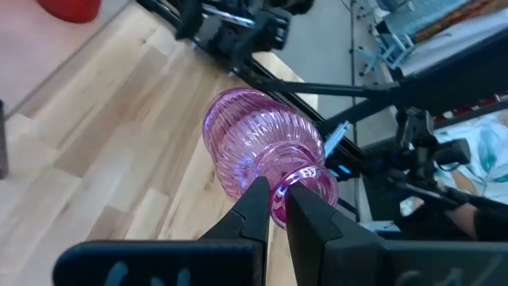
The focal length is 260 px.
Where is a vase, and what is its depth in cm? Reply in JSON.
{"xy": [263, 142], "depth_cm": 12.3}
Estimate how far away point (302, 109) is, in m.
0.756
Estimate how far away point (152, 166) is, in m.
0.426
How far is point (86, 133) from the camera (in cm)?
38.0
